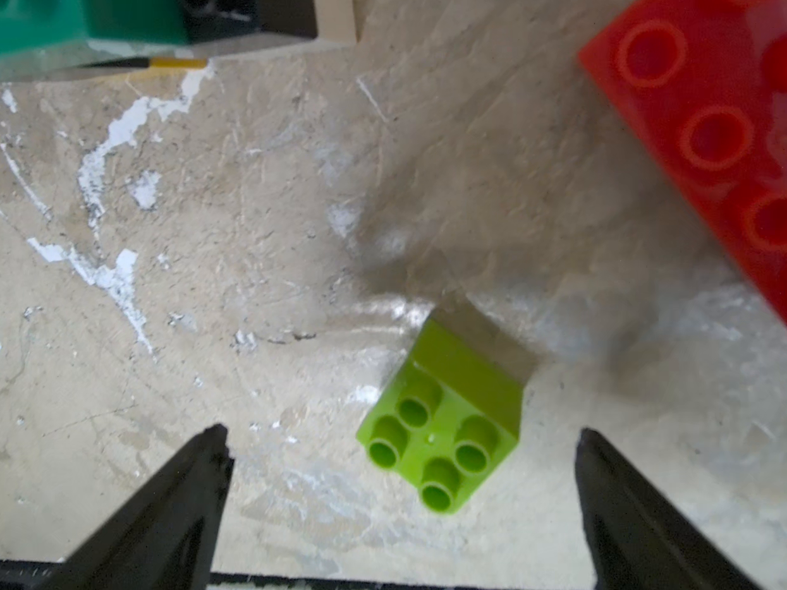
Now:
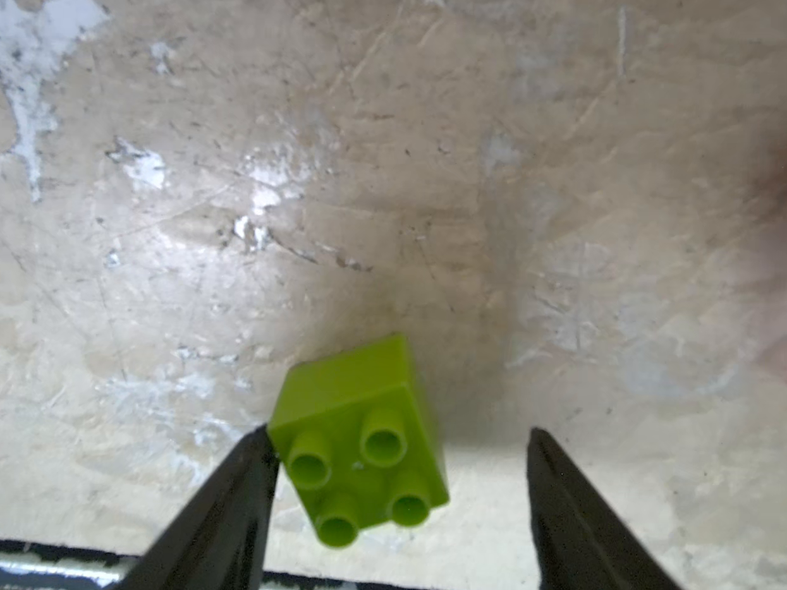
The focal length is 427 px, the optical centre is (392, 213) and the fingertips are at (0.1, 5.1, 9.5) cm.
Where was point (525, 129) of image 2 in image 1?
[349, 194]
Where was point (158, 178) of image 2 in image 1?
[193, 326]
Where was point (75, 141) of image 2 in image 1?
[155, 323]
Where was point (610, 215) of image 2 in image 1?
[447, 220]
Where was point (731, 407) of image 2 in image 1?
[695, 342]
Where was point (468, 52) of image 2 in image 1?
[288, 168]
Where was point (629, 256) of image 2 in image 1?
[484, 244]
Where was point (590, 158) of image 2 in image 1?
[403, 188]
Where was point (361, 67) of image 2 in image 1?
[243, 213]
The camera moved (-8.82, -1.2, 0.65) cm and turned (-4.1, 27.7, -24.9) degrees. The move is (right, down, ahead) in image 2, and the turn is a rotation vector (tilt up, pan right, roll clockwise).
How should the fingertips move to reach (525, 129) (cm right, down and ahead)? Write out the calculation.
Match in image 1: (349, 194)
Lens distortion: small
Without the rotation = (349, 194) rotated by (4.1, -27.7, 24.9) degrees = (140, 87)
Disparity in x = 140 - 525 = -385 px
Pixels from centre = 140 - 392 = -252 px
Depth = (focal length * move right - pixels from centre * move ahead) / disparity = (427 * (-8.82) - (-252) * 0.65) / (-385) = (-3766.14 - (-163.8)) / (-385) = -3602.34 / (-385) = 9.4 cm
Right of the camera = (x - centre x) * depth / focal length = (525 - 392) * 9.4 / 427 = 2.9 cm
Down from the camera = (y - centre y) * depth / focal length = (129 - 213) * 9.4 / 427 = -1.8 cm
From the fingertips = (right, down, depth) - fingertips = (2.9, -1.8, 9.4) - (0.1, 5.1, 9.5) = (2.8, -6.9, -0.1) cm
Between the fingers? no
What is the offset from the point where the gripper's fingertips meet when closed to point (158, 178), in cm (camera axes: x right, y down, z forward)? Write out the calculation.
Match in image 1: (193, 326)
Lens distortion: small
Without the rotation = (193, 326) rotated by (4.1, -27.7, 24.9) degrees = (-202, 143)
Disparity in x = -202 - 158 = -360 px
Pixels from centre = -202 - 392 = -594 px
Depth = (focal length * move right - pixels from centre * move ahead) / disparity = (427 * (-8.82) - (-594) * 0.65) / (-360) = (-3766.14 - (-386.1)) / (-360) = -3380.04 / (-360) = 9.4 cm
Right of the camera = (x - centre x) * depth / focal length = (158 - 392) * 9.4 / 427 = -5.2 cm
Down from the camera = (y - centre y) * depth / focal length = (178 - 213) * 9.4 / 427 = -0.8 cm
From the fingertips = (right, down, depth) - fingertips = (-5.2, -0.8, 9.4) - (0.1, 5.1, 9.5) = (-5.3, -5.9, -0.1) cm
Between the fingers? no
